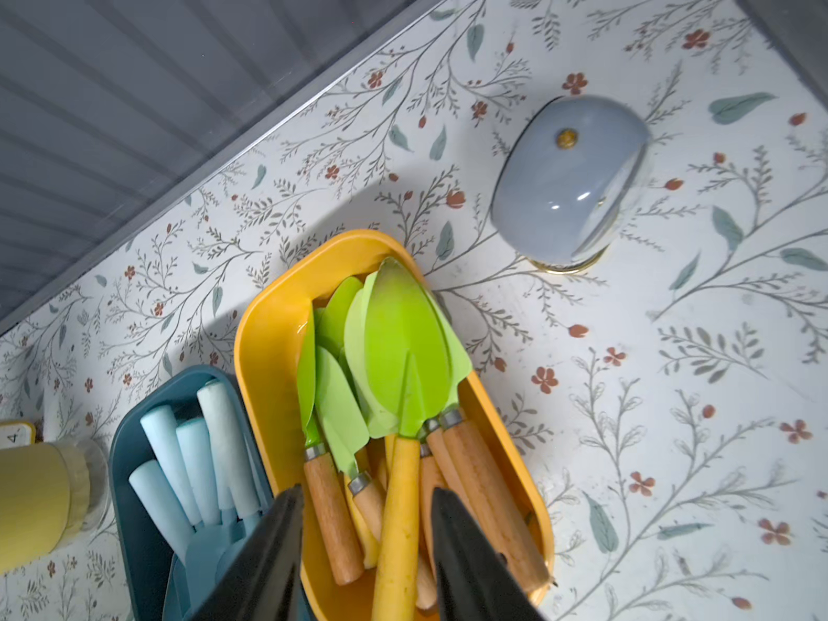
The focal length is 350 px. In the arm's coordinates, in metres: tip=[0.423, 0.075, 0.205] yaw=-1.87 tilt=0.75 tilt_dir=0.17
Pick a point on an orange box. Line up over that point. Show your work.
Orange box: at (268, 342)
Going straight down, the gripper lands at: (453, 442)
Offset right in the image ≈ -0.160 m
Offset up in the image ≈ 0.063 m
Image right, in the arm's axes = (cos(yaw), sin(yaw)) = (cos(-1.87), sin(-1.87)) = (-0.295, -0.956)
Image up, in the arm's axes = (-sin(yaw), cos(yaw)) = (0.956, -0.295)
Move = offset right × image right + offset up × image up = -0.160 × (-0.295, -0.956) + 0.063 × (0.956, -0.295) = (0.107, 0.134) m
New position = tip + move = (0.423, 0.075) + (0.107, 0.134) = (0.530, 0.209) m
Distance to move = √(0.107² + 0.134²) = 0.171 m
Lined up before the move (within 0.02 m)? 0.171 ≥ 0.02, so no
